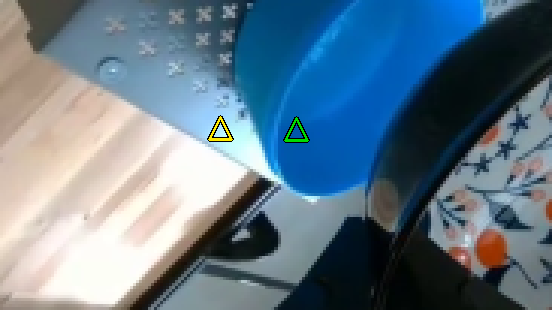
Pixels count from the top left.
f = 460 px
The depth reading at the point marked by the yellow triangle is 0.235 meters.
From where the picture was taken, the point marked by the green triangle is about 0.233 meters away.
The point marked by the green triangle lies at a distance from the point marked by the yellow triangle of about 0.038 meters.
